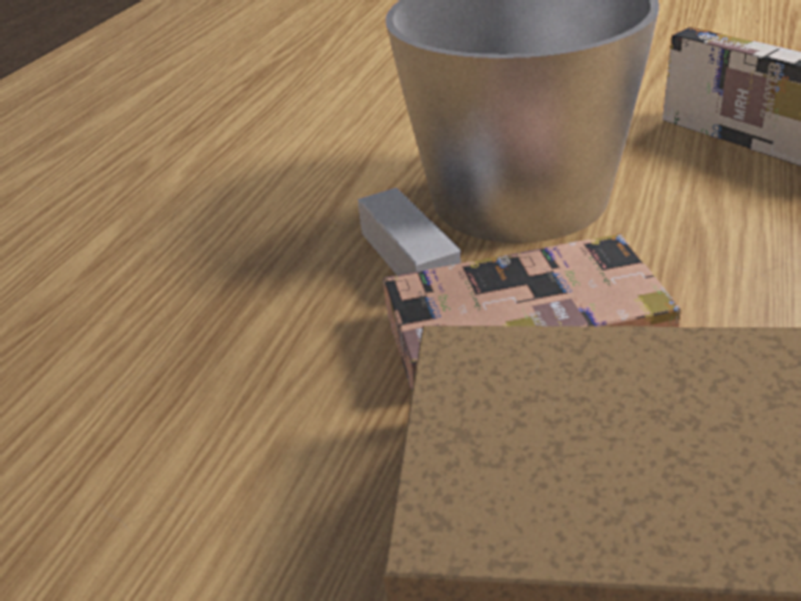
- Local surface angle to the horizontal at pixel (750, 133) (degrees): 90
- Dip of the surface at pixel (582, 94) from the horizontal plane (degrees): 82
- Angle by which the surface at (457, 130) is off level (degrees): 81
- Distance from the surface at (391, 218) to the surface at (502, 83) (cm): 8.6
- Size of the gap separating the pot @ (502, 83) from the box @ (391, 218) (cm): 1.6
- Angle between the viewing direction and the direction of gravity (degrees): 54
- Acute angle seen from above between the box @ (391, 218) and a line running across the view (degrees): 66
